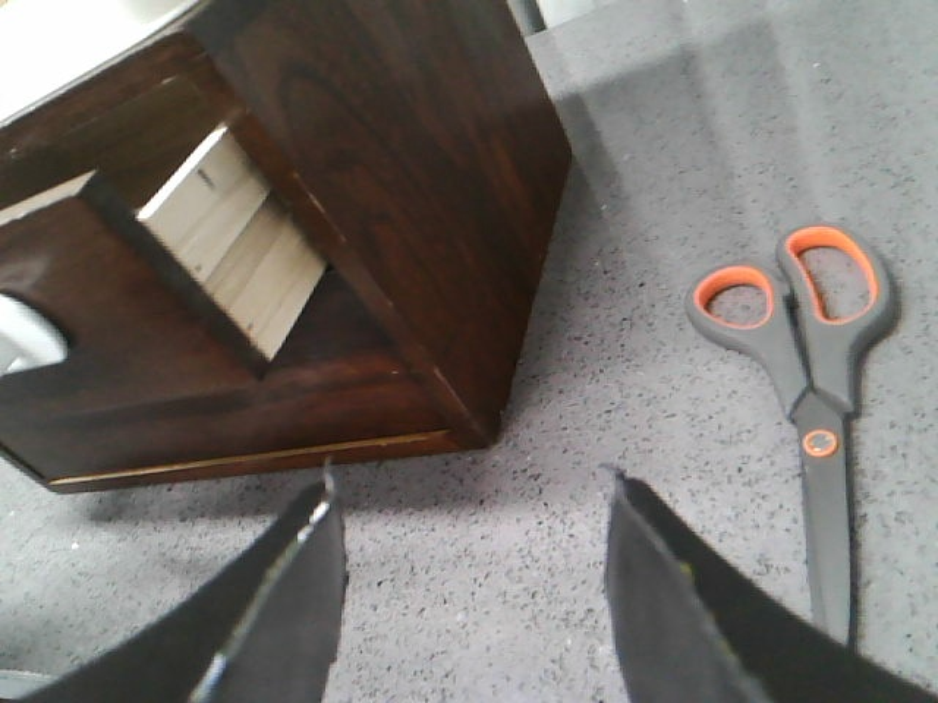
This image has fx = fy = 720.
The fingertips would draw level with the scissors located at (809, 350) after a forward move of 13.6 centimeters.
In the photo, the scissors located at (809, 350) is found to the right of the gripper.
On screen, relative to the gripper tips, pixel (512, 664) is lower.
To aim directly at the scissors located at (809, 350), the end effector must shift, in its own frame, down.
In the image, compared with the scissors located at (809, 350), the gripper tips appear lower.
